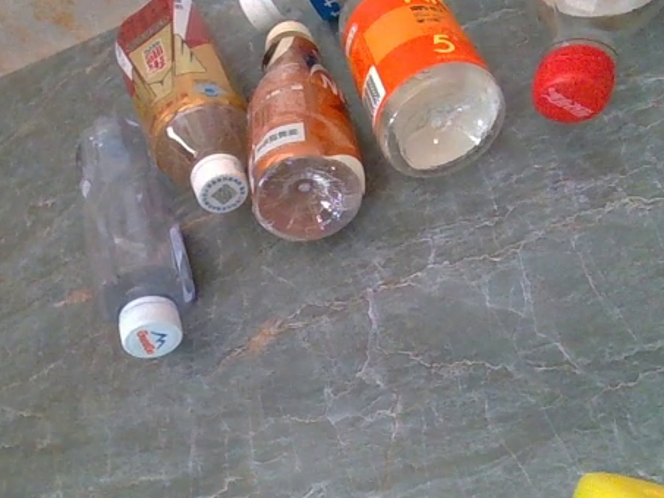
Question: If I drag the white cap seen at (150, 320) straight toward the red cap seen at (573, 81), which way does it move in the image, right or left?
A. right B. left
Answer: A. right

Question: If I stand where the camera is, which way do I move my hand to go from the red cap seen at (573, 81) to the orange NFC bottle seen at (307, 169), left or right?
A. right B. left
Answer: B. left

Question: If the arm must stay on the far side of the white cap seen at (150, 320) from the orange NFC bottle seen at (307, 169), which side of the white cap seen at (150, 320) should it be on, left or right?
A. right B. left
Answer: B. left

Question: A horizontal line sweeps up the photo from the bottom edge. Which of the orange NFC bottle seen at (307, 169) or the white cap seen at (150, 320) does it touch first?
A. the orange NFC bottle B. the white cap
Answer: B. the white cap

